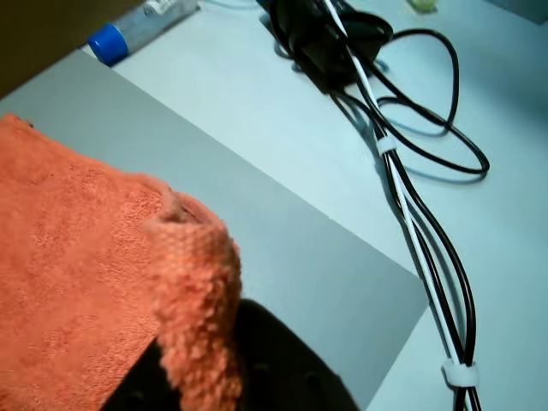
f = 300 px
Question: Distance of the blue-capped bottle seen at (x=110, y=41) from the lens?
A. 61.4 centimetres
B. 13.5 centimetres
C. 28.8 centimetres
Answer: C

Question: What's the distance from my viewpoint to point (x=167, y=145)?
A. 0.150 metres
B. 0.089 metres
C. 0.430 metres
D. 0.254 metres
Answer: D

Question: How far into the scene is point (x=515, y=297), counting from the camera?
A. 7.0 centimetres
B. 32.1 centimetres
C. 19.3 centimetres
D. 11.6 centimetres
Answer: C

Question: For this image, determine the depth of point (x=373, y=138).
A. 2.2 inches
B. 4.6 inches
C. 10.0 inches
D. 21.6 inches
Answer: C

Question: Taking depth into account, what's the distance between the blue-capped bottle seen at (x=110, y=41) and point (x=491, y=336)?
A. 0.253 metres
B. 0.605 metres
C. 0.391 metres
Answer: C

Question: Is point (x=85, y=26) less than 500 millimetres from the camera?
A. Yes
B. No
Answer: A

